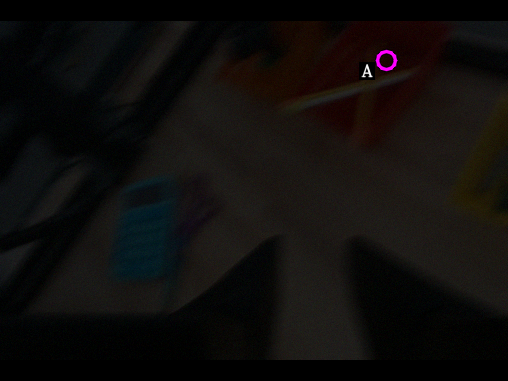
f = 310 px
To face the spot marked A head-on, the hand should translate 115mm right and 77mm up.
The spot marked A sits 395mm from the camera.
